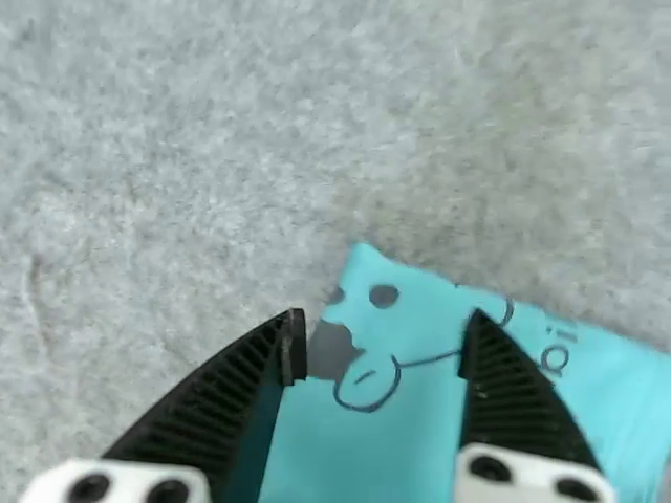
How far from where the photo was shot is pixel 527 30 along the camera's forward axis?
16.9 cm

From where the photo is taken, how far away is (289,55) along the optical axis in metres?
0.157

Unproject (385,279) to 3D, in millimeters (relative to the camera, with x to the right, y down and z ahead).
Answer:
(23, 12, 171)

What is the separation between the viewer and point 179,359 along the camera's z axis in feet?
0.547

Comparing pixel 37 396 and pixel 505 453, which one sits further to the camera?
pixel 37 396

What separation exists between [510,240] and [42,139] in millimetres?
165

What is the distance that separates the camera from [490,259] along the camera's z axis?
0.183 metres

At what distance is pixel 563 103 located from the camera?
176 mm

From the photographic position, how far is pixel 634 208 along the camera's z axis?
0.191m

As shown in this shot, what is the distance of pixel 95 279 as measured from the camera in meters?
0.157

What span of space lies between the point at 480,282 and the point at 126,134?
0.448ft

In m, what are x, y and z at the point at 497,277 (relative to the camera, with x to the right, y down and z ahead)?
(0.068, 0.012, 0.185)

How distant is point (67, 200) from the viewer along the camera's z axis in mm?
152

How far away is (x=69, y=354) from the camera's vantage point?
15.9 cm

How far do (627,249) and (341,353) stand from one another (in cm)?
12.5

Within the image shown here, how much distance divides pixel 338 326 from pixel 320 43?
0.314ft

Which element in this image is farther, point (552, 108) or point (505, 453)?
point (552, 108)

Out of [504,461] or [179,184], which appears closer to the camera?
[504,461]

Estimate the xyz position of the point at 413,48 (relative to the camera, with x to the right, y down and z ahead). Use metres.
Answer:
(0.031, -0.067, 0.163)

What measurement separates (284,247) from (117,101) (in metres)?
0.071

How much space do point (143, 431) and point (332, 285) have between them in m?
0.097
